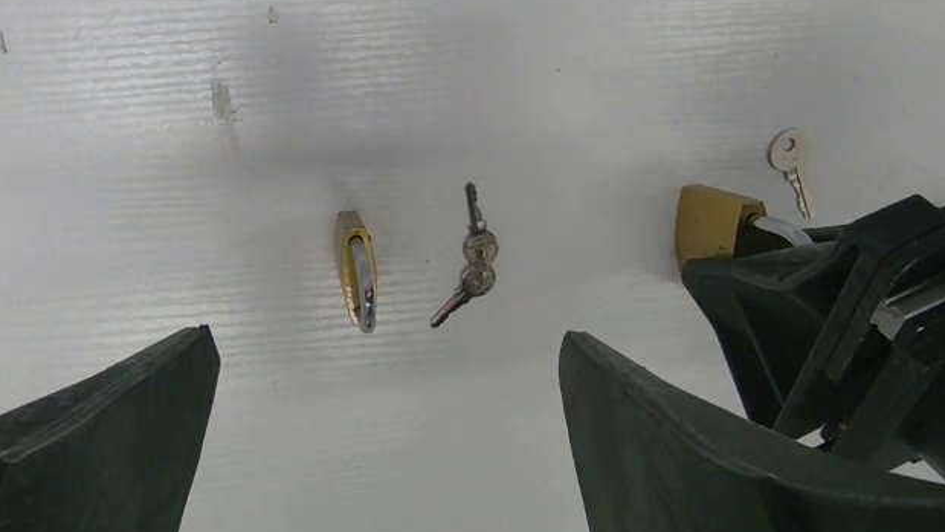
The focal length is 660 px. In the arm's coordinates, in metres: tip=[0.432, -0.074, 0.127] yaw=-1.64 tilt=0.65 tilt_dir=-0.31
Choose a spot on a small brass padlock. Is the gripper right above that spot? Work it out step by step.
Small brass padlock: pixel (354, 248)
Going straight down, the gripper lands at: (355, 250)
Gap right in the image ≈ 0.000 m
Gap up in the image ≈ 0.000 m
Image right, in the arm's axes = (cos(yaw), sin(yaw)) = (cos(-1.64), sin(-1.64)) = (-0.069, -0.998)
Image up, in the arm's axes = (-sin(yaw), cos(yaw)) = (0.998, -0.069)
Move = gap right × image right + gap up × image up = 0.000 × (-0.069, -0.998) + 0.000 × (0.998, -0.069) = (0.000, 0.000) m
Goal = tip + move = (0.432, -0.074) + (0.000, 0.000) = (0.432, -0.074) m
Length of the move = √(0.000² + 0.000²) = 0.000 m
Lined up (within 0.02 m)? 0.000 < 0.02, so yes
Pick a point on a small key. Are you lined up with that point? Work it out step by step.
Small key: pixel (790, 144)
Going straight down, the gripper lands at: (355, 250)
Gap right in the image ≈ 0.193 m
Gap up in the image ≈ 0.032 m
Image right, in the arm's axes = (cos(yaw), sin(yaw)) = (cos(-1.64), sin(-1.64)) = (-0.069, -0.998)
Image up, in the arm's axes = (-sin(yaw), cos(yaw)) = (0.998, -0.069)
Move = gap right × image right + gap up × image up = 0.193 × (-0.069, -0.998) + 0.032 × (0.998, -0.069) = (0.019, -0.195) m
Goal = tip + move = (0.432, -0.074) + (0.019, -0.195) = (0.451, -0.269) m
Length of the move = √(0.019² + (-0.195)²) = 0.196 m
Lined up (within 0.02 m)? 0.196 ≥ 0.02, so no
